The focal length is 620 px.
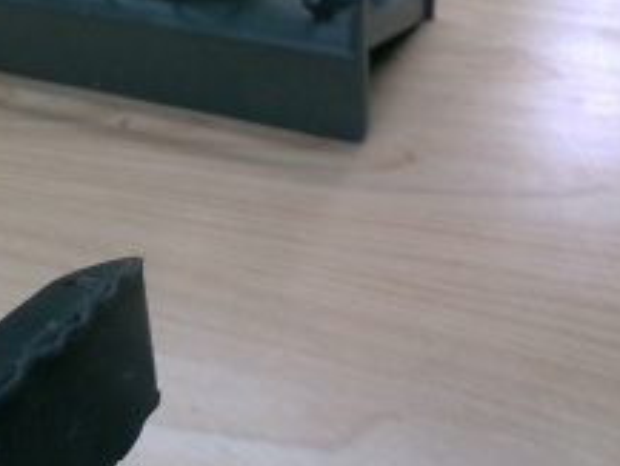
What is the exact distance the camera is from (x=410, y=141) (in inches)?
8.85

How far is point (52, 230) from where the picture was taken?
0.215m

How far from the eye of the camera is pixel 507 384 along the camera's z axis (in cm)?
15.7

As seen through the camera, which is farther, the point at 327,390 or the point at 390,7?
the point at 390,7

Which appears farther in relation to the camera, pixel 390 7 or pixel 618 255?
pixel 390 7

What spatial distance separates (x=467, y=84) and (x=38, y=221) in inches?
6.47

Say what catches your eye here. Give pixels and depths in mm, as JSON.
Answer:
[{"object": "basket", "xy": [124, 41], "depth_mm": 241}]

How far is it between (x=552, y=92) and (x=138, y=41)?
15.8cm

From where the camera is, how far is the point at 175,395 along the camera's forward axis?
168 mm

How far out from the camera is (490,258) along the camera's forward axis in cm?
18.5

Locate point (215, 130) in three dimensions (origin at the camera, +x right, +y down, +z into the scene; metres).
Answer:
(-0.035, -0.039, 0.241)

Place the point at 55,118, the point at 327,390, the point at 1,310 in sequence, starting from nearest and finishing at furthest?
the point at 327,390 → the point at 1,310 → the point at 55,118

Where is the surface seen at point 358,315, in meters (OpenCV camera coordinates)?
(0.014, 0.024, 0.177)

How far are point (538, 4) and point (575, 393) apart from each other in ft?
0.647

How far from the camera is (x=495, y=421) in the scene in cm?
15.1

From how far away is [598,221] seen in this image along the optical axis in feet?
0.619

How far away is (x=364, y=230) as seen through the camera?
7.82 inches

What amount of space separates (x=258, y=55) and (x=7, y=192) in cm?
10.0
